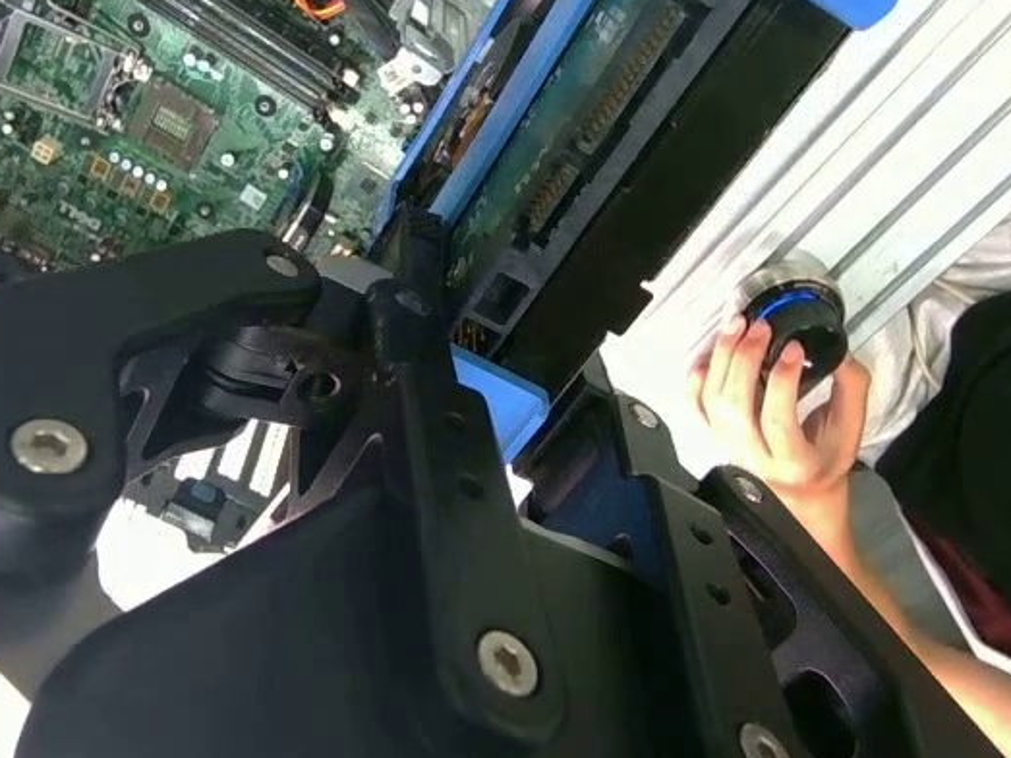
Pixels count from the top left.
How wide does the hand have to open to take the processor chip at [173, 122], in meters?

It measures about 0.041 m.

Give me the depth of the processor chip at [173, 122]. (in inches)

16.7 in or so.

